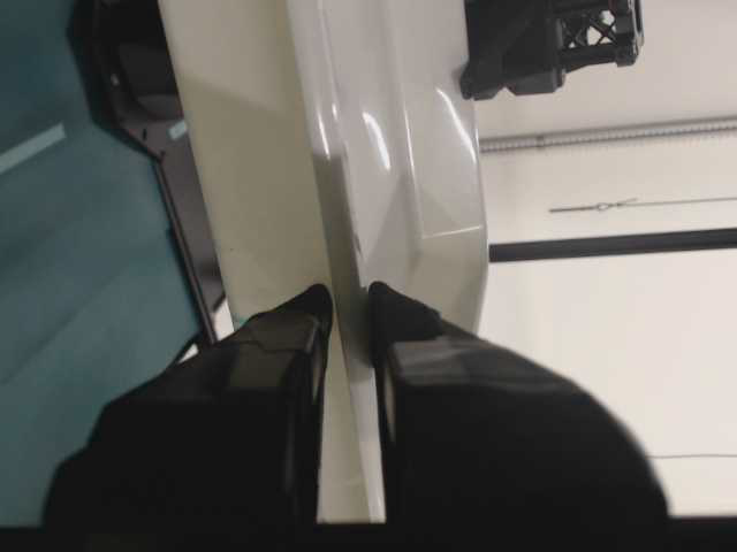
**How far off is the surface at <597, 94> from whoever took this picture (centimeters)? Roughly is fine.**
126 cm

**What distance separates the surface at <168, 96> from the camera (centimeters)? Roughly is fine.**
72 cm

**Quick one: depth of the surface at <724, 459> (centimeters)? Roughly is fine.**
150 cm

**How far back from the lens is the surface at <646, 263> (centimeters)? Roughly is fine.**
138 cm

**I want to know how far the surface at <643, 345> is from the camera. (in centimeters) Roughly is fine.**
145 cm

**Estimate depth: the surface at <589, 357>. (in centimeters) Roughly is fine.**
148 cm

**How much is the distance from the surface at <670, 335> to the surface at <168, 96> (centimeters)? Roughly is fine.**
111 cm

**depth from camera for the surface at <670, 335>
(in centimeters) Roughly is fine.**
143 cm

